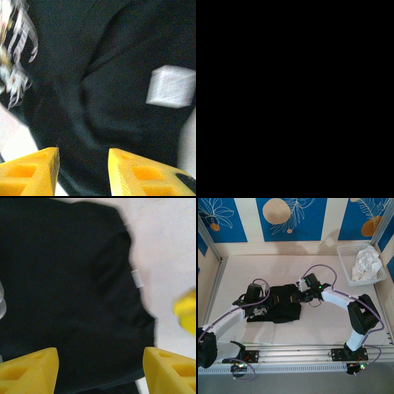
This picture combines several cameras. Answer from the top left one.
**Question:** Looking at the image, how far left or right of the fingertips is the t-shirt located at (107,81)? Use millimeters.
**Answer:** Something like 22 millimeters right.

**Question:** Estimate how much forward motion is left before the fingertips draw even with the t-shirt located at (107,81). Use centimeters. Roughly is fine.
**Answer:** 7 centimeters in the pointing direction.

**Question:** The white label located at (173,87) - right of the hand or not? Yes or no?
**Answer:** yes

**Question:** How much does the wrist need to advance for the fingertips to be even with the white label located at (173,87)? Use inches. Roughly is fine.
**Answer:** That'd be 2 inches.

